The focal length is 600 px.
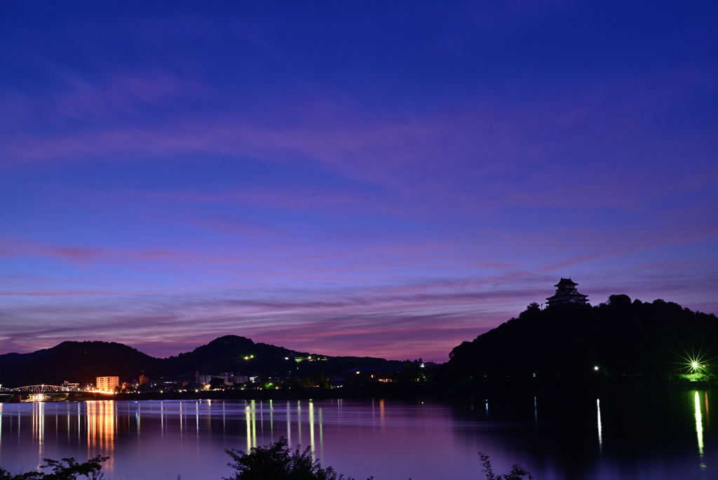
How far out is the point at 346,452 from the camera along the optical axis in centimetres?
3167

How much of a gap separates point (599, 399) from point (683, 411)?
67.5 ft

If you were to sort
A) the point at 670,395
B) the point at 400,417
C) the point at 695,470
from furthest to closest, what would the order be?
the point at 670,395
the point at 400,417
the point at 695,470

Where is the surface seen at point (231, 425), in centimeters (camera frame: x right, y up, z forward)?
(-1132, -1640, 5266)

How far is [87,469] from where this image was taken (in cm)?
1376

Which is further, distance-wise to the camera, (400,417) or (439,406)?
(439,406)

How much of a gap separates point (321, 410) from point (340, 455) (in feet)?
142

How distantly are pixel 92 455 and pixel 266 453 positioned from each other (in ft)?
80.3

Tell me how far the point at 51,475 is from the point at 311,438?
2641 cm

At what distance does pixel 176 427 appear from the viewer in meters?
53.8

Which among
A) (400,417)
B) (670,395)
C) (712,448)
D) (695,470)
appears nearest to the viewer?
(695,470)

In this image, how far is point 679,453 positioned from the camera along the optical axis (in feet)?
82.3

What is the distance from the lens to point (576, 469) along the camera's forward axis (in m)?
22.7

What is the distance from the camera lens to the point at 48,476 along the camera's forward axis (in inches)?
513

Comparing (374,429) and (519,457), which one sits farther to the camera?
(374,429)

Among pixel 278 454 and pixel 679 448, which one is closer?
pixel 278 454

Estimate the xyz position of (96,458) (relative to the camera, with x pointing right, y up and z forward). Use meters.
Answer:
(-6.55, -5.45, 14.84)

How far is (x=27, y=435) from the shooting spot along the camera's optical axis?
48906 mm

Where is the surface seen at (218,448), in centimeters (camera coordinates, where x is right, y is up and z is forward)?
(-826, -1226, 3500)

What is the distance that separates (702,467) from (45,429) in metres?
53.6

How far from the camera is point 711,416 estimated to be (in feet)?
133

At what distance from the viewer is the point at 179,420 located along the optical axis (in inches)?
2542

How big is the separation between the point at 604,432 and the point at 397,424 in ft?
58.1
